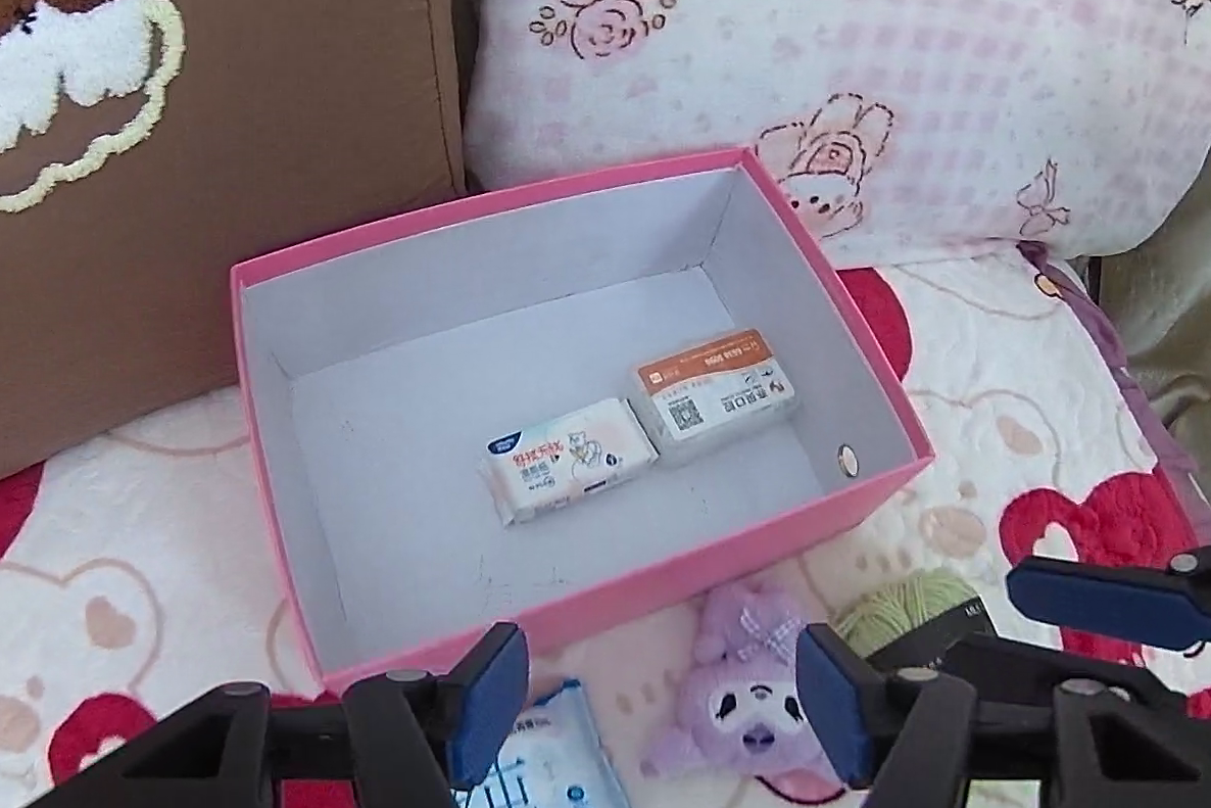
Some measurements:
Q: distance between the white tissue pack at 567,461 and the blue wipes pack at 550,770?
Answer:
about 16.0 cm
Q: distance between the brown cushion at 86,137 and the orange-topped pack at 713,396?
Answer:
about 34.9 cm
Q: distance between the purple plush toy at 743,715 and the pink box at 784,533?
Answer:
about 9.1 cm
Teleop here, how wide is the white tissue pack at 567,461 so I can set the jaws?
Answer:
about 4.5 cm
